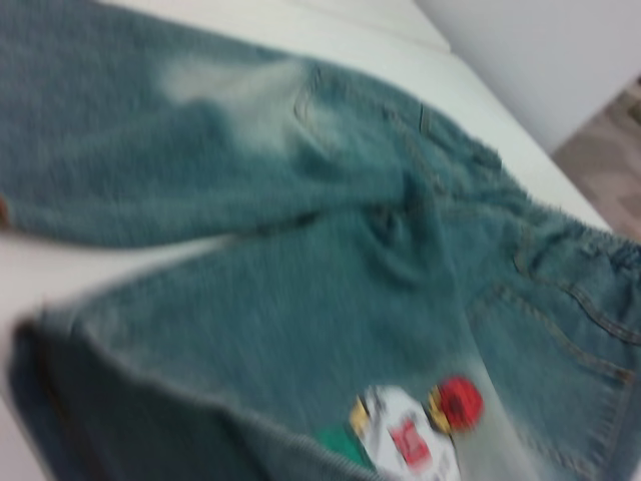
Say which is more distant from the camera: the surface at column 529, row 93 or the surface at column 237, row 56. surface at column 529, row 93
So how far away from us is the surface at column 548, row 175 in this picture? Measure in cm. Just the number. 77.7
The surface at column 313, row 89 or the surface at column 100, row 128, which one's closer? surface at column 100, row 128
